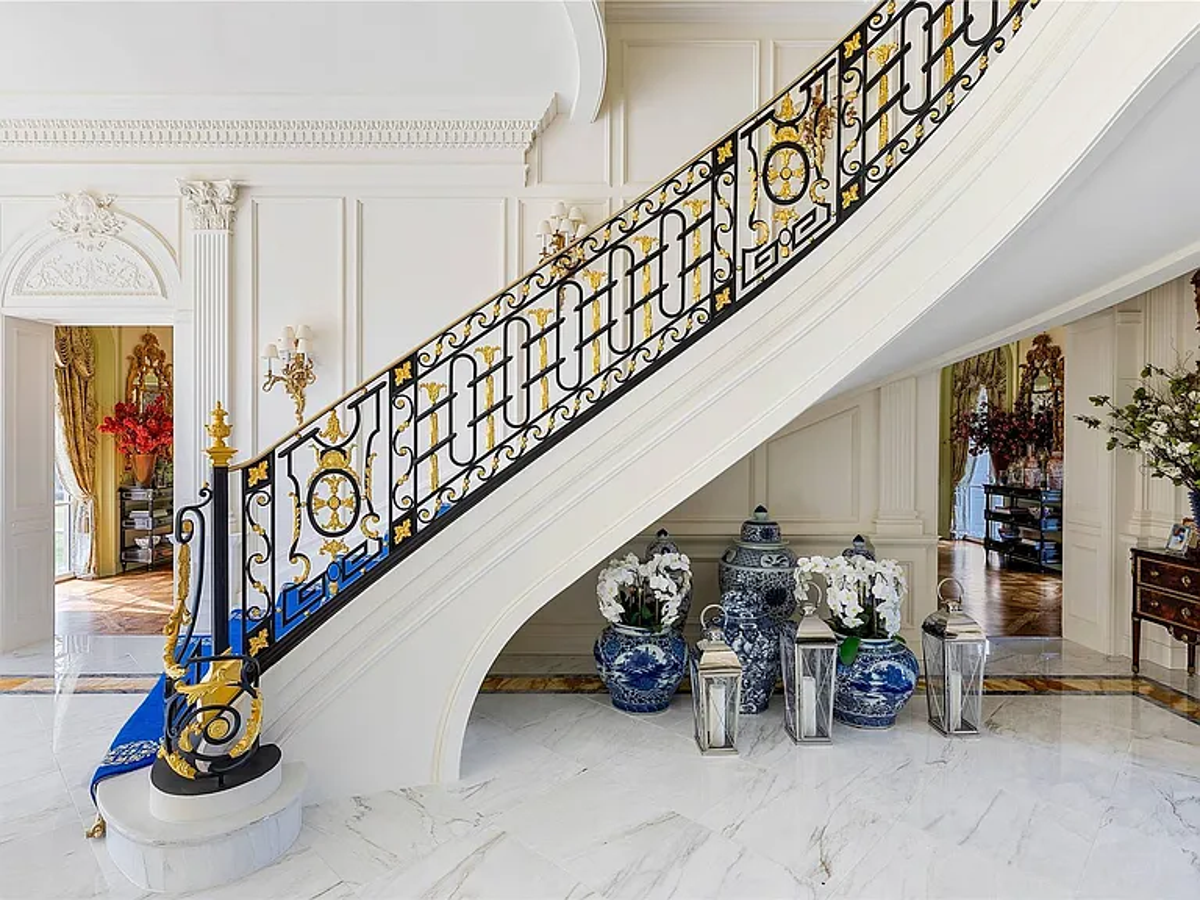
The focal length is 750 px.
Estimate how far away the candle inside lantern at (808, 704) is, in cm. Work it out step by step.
Endpoints: (808, 676), (808, 739)
Physical size ≈ 29.6 cm
Size in pixels = 739 − 676 = 63 px
Distance = focal length × physical size ÷ size in pixels = 750 × 29.6 ÷ 63 = 352.4 cm
